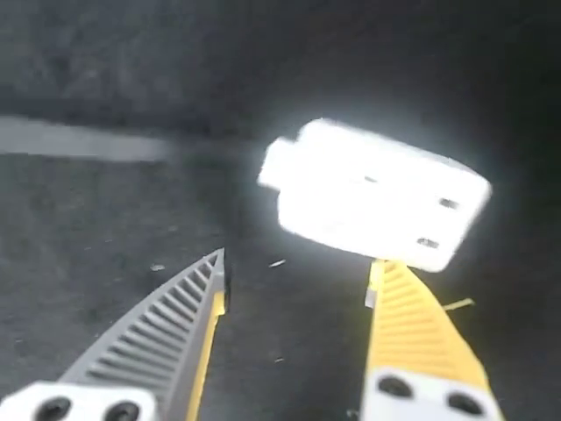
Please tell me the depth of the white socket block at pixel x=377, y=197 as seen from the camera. Seen from the camera, the white socket block at pixel x=377, y=197 lies at a depth of 11.7 cm.
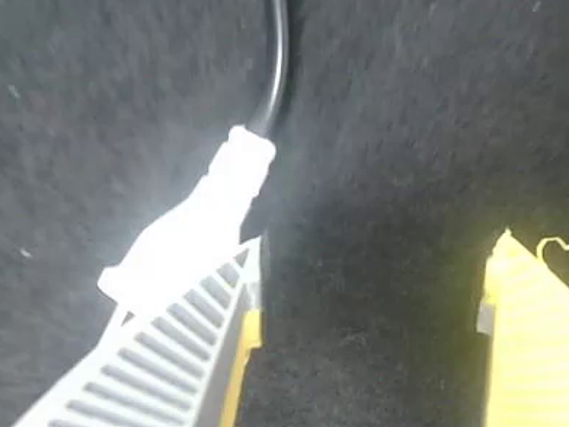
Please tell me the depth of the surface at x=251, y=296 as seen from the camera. Seen from the camera, the surface at x=251, y=296 lies at a depth of 11.3 cm.
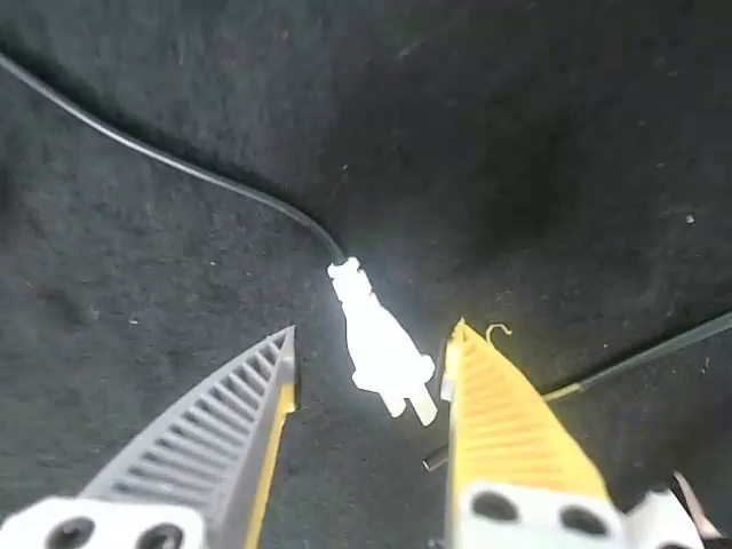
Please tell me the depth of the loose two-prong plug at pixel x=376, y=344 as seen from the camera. Seen from the camera, the loose two-prong plug at pixel x=376, y=344 lies at a depth of 15.1 cm.
